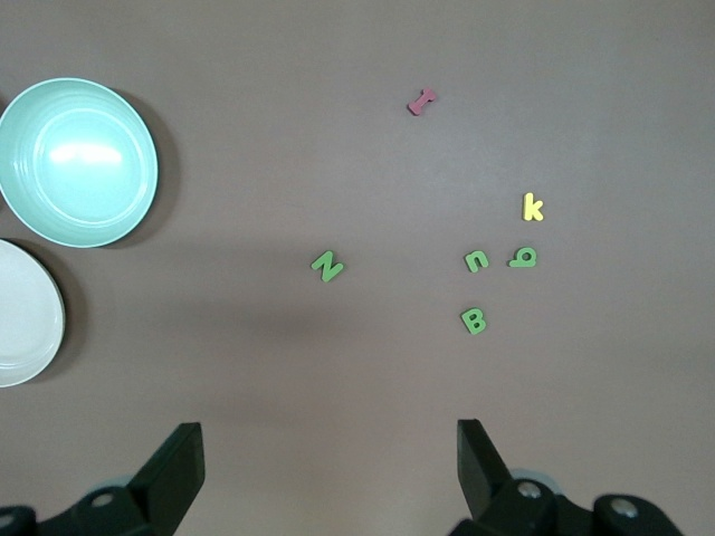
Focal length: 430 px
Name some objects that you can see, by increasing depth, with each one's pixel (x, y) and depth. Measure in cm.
- yellow letter: [531, 209], 52.4 cm
- turquoise plate: [78, 164], 53.2 cm
- green letter: [526, 256], 53.9 cm
- green letter: [477, 258], 54.0 cm
- green letter: [325, 261], 54.4 cm
- green letter: [474, 319], 54.8 cm
- white plate: [31, 309], 56.1 cm

